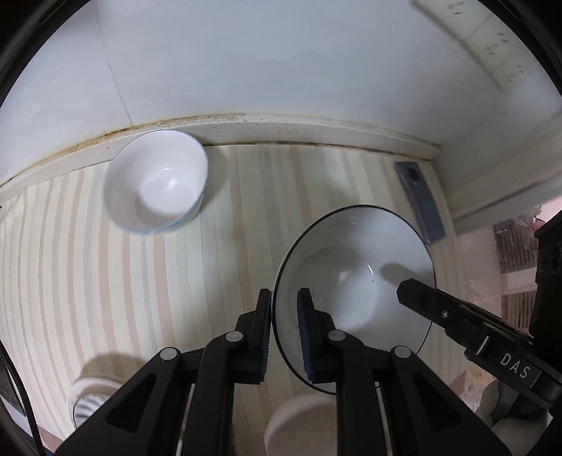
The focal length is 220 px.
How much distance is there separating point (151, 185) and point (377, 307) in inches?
11.28

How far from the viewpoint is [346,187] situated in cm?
30.3

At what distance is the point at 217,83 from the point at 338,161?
20.8cm

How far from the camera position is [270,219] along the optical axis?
0.263 m

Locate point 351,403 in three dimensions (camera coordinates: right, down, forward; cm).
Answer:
(1.9, 4.5, 4.4)

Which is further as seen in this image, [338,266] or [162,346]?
[162,346]

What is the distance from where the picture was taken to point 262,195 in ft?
0.879

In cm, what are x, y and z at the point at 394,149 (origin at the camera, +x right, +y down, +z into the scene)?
(21.1, -16.9, 34.2)

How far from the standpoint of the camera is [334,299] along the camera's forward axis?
165 mm

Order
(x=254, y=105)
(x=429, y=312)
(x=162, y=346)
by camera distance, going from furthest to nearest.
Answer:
(x=254, y=105), (x=162, y=346), (x=429, y=312)

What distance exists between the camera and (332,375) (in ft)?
0.208

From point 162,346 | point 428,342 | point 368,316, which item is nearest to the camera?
point 368,316

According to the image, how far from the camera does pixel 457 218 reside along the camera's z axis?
39.6 cm

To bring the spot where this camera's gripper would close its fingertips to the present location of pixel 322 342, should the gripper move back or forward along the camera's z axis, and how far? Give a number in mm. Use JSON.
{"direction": "back", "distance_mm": 56}

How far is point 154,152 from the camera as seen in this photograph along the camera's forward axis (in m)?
0.202

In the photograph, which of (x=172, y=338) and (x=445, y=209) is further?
(x=445, y=209)

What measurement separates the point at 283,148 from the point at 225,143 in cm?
8.4

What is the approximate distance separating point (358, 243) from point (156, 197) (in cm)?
23.5

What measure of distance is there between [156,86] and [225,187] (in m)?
0.155

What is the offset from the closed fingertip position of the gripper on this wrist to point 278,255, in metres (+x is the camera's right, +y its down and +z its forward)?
(-0.004, -0.015, 0.125)

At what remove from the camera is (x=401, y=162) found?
1.129ft

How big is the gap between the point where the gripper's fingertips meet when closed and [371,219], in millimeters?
78

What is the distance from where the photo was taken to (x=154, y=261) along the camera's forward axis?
0.217m

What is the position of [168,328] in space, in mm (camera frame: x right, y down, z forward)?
(-129, 102, 205)

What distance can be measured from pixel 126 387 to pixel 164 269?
197 mm

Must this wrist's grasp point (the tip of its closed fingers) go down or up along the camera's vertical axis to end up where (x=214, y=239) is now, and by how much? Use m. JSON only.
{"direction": "up", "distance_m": 0.034}

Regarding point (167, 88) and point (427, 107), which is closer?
point (167, 88)
